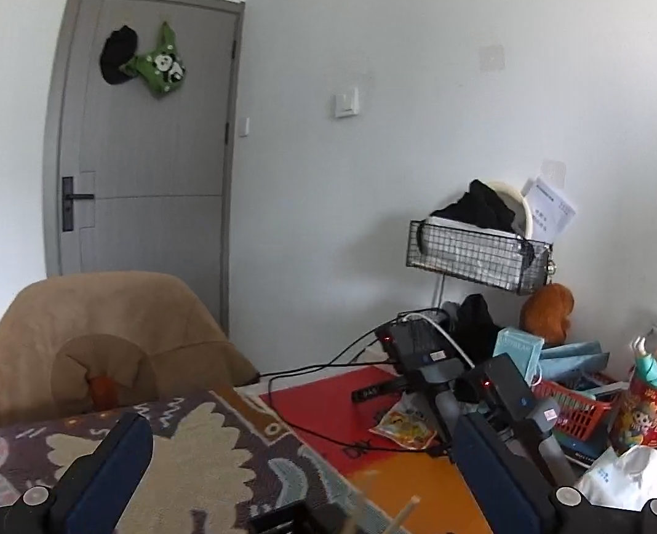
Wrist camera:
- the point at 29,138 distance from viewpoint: 1.13 meters
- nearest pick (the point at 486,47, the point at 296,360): the point at 486,47
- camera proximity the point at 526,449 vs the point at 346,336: the point at 526,449
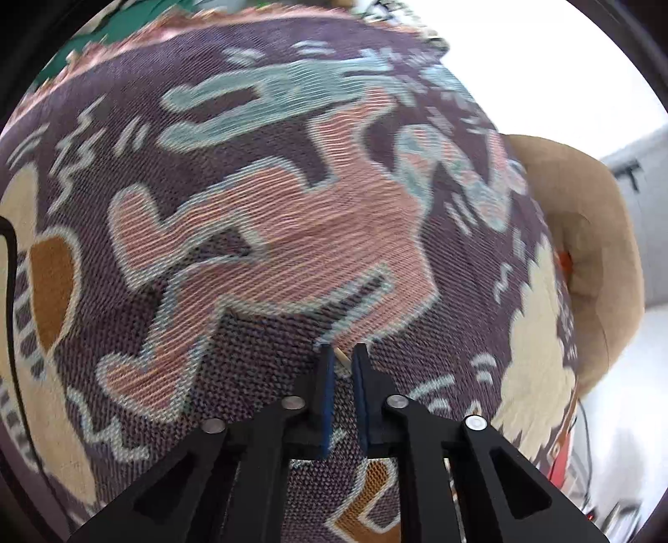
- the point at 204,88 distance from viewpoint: 0.11 meters
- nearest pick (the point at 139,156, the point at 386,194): the point at 139,156
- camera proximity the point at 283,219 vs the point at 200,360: the point at 200,360
